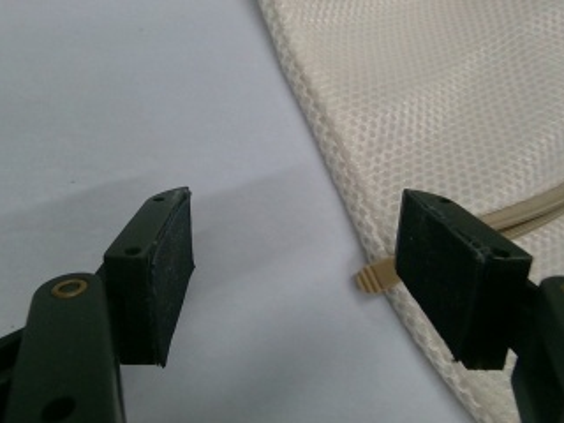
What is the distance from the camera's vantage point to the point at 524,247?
188 mm

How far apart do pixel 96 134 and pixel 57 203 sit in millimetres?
29

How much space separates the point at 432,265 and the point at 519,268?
1.9cm

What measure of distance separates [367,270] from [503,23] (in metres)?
0.186

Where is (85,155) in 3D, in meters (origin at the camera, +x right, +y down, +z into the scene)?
(-0.070, -0.020, 0.132)

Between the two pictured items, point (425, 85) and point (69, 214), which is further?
point (425, 85)

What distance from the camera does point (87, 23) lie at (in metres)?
0.146

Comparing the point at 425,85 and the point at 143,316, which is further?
the point at 425,85

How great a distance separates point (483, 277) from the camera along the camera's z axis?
74 mm

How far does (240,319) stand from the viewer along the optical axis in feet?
0.440

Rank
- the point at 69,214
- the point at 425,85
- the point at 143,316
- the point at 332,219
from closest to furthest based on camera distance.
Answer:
the point at 143,316 < the point at 69,214 < the point at 332,219 < the point at 425,85

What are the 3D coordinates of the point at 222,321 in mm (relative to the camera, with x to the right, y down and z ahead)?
(-21, 38, 132)

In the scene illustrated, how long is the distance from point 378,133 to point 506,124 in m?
0.081

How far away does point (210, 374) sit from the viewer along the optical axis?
125 mm

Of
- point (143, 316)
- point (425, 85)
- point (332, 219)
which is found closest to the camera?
point (143, 316)

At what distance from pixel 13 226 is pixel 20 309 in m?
0.027

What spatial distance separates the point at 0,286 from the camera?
0.112 metres

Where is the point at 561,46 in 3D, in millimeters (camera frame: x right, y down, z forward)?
(172, -102, 246)

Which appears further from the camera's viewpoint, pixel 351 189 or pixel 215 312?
pixel 351 189

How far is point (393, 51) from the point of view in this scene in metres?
0.199

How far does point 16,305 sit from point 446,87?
21.2cm

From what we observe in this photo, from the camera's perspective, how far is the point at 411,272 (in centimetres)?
9.9

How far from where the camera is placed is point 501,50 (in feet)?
0.753
